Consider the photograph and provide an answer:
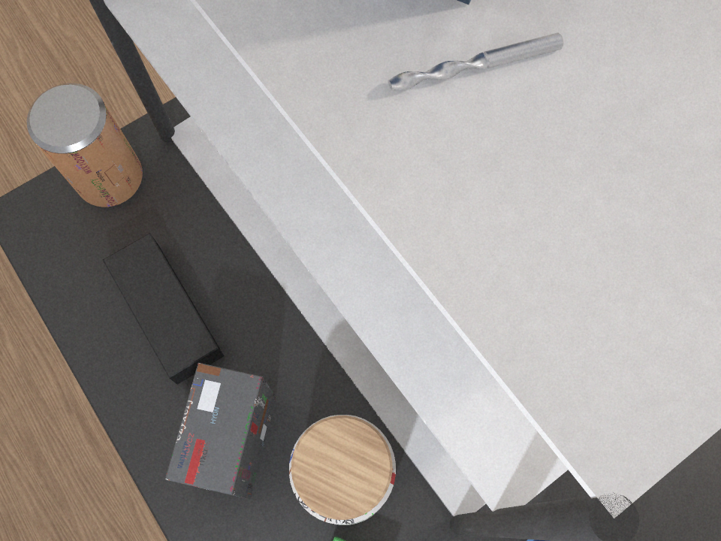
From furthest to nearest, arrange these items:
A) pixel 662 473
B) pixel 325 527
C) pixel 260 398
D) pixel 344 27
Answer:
pixel 325 527
pixel 260 398
pixel 344 27
pixel 662 473

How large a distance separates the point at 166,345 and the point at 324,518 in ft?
0.698

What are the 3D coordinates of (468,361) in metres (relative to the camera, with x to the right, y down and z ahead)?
(0.067, 0.057, 0.484)

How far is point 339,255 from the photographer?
0.506 metres

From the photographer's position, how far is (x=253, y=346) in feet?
2.333

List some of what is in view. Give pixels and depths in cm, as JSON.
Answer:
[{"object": "box", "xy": [222, 431], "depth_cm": 58.8}, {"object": "can", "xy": [85, 144], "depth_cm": 64.3}]

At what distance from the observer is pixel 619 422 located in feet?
0.862

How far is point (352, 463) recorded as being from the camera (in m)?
0.566

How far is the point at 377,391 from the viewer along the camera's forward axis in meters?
0.691

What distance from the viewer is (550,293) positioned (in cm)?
27.7

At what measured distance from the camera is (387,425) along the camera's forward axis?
2.236ft

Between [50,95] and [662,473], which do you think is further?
[50,95]

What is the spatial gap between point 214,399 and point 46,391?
1168 millimetres

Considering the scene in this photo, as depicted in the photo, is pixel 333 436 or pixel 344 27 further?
pixel 333 436

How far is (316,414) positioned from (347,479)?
0.440 ft

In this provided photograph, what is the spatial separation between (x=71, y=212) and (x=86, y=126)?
13.5cm

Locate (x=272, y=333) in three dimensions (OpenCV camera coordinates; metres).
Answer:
(-0.081, 0.058, 0.715)

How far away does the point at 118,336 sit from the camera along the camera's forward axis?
714 mm
